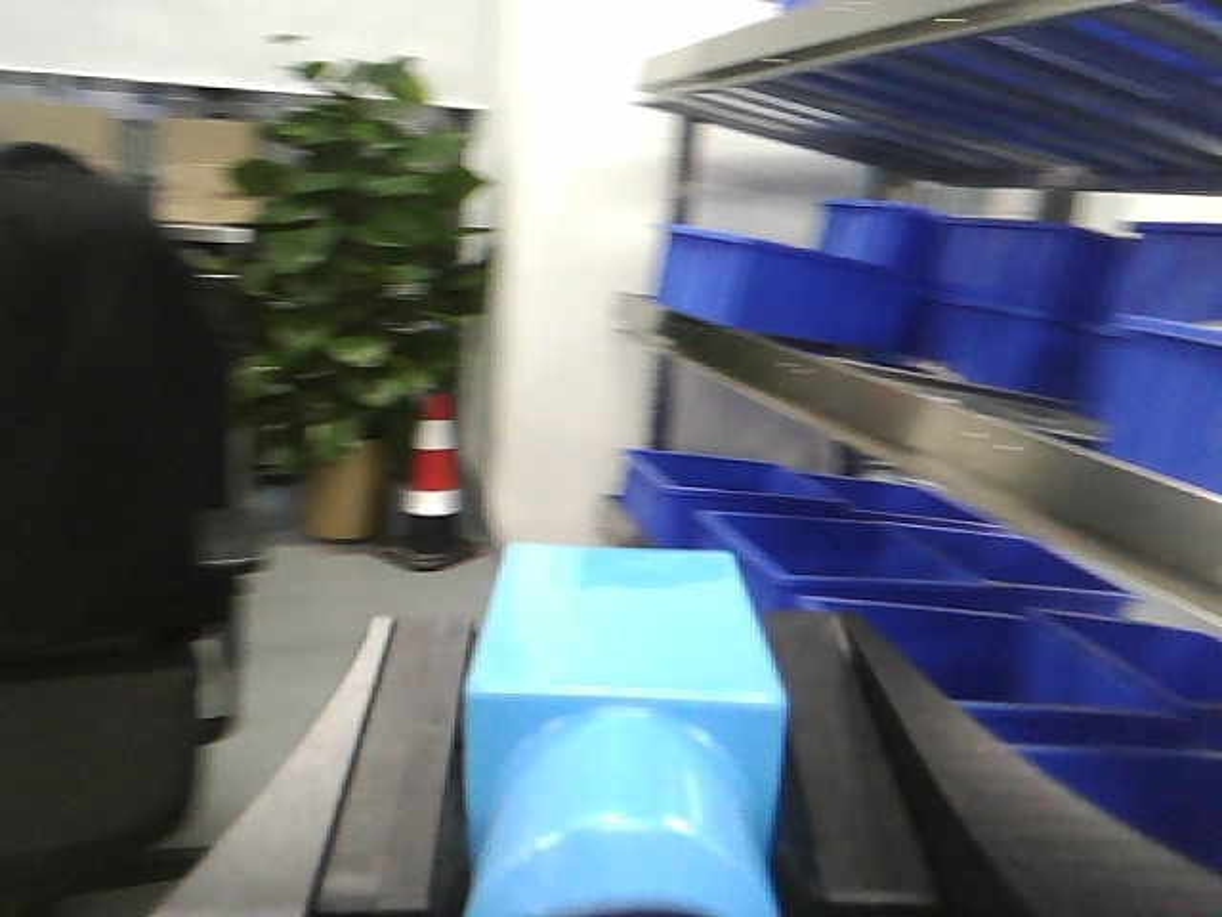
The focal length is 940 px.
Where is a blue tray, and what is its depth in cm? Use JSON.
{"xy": [1159, 791], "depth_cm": 108.2}
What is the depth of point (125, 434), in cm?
105.2
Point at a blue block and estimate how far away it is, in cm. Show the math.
Location: (621, 677)
Edges: (464, 729), (783, 729)
Apparent size = 783 − 464 = 319 px
Real size ≈ 3.0 cm
Distance = focal length × real size ÷ apparent size = 940 × 3.0 ÷ 319 = 8.8 cm
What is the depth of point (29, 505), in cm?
104.4
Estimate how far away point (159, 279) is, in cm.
105.8
